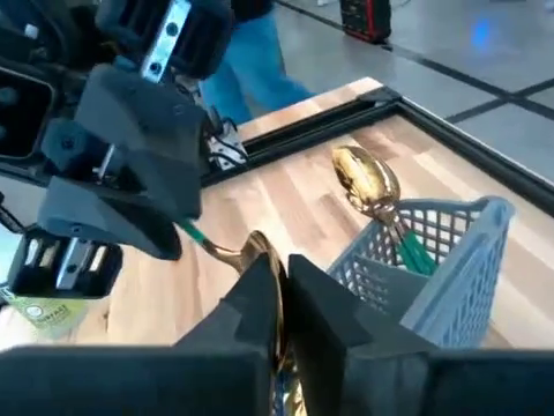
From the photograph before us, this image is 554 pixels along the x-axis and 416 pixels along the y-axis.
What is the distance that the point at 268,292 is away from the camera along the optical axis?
0.255 feet

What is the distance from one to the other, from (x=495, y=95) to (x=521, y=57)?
460 millimetres

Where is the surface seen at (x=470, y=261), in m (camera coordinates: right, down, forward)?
(0.097, 0.027, 0.197)

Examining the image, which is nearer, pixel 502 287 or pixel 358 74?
pixel 502 287

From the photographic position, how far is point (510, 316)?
1.182 ft

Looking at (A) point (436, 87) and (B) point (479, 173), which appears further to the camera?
(A) point (436, 87)

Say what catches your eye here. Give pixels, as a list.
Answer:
- grey mesh basket [457,250]

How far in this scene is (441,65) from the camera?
239.7 centimetres

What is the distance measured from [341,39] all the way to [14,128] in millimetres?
3396

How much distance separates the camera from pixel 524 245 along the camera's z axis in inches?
16.32

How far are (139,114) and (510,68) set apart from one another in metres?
2.528

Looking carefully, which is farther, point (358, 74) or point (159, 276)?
point (358, 74)

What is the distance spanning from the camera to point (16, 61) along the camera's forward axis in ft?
0.498

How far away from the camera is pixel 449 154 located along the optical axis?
1.834 feet

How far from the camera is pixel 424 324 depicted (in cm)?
17.1

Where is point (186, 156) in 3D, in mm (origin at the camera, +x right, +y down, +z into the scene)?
(-35, -20, 143)

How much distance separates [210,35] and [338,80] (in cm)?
257.4

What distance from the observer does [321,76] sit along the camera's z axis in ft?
8.890
